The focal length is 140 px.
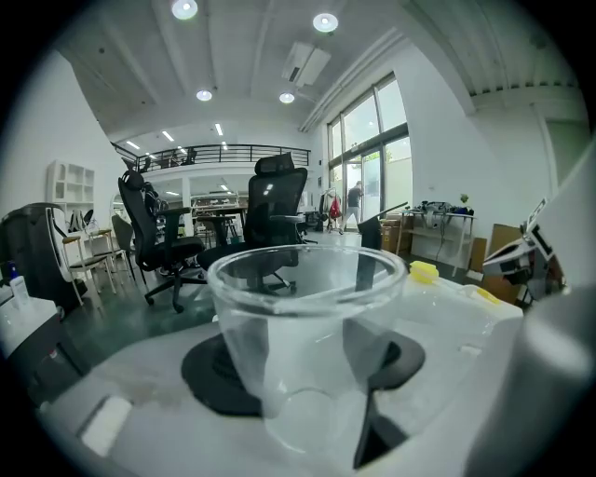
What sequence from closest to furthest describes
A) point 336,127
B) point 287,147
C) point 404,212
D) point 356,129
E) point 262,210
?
point 262,210
point 404,212
point 356,129
point 336,127
point 287,147

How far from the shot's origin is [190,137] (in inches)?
146.14

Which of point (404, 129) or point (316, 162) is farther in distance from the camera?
point (316, 162)

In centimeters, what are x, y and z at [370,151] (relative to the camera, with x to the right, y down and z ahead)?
(175.6, -239.1, 305.7)

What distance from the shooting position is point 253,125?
4282mm

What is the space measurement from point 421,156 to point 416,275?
275.1cm

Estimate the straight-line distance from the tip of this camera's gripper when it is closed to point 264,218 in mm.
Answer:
963

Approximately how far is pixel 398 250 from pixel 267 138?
5.73m

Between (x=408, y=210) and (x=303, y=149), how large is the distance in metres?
4.94

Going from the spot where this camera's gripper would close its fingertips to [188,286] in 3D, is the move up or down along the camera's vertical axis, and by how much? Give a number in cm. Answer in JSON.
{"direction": "down", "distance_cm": 37.5}

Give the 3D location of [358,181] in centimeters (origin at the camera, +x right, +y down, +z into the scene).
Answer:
(160.9, -180.2, 372.0)

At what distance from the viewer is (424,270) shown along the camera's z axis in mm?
325

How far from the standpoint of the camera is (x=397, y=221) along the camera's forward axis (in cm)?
205.8

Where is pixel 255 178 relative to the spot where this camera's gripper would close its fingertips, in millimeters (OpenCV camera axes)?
(-393, -586, 948)

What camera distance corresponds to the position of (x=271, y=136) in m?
4.64

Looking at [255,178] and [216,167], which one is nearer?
[255,178]

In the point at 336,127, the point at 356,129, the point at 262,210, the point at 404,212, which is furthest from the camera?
the point at 336,127

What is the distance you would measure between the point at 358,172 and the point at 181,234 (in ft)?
21.16

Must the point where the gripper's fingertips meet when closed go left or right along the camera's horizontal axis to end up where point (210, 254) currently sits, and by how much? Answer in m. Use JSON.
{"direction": "left", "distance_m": 0.525}

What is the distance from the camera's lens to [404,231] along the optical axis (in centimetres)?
202.2

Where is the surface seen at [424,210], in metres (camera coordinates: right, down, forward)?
(1.576, -0.430, 1.458)

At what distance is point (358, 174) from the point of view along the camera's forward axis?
3.67m

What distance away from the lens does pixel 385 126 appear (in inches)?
96.60

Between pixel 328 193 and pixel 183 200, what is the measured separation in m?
5.21

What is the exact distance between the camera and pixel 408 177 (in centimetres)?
233.9

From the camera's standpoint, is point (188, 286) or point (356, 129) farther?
point (356, 129)

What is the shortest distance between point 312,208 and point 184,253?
5.10 metres
